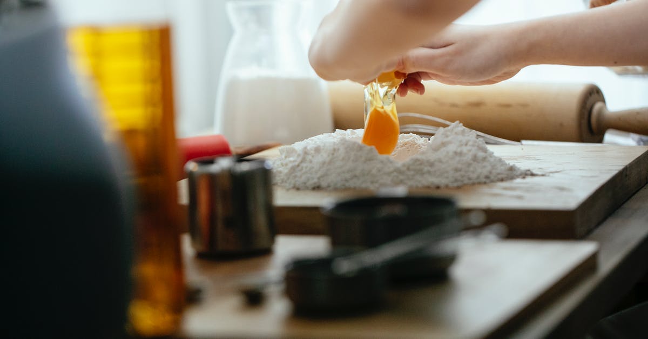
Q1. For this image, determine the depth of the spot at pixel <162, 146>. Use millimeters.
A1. Maybe 746 mm.

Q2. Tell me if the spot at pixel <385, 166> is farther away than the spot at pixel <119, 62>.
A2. yep

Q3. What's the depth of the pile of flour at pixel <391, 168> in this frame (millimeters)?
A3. Looks like 1157 mm.

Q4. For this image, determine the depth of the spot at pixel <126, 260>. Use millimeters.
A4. Roughly 684 mm.

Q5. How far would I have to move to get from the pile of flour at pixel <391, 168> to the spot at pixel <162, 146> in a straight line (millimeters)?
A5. I'd say 446 mm.

